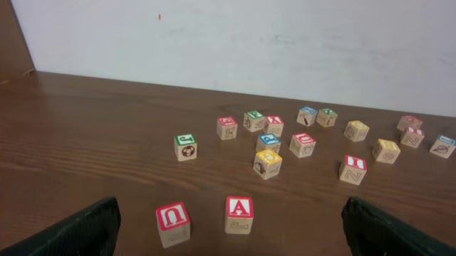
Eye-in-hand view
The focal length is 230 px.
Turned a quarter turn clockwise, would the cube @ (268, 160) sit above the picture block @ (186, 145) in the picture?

No

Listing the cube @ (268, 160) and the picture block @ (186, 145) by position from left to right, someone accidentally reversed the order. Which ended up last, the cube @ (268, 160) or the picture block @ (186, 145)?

The picture block

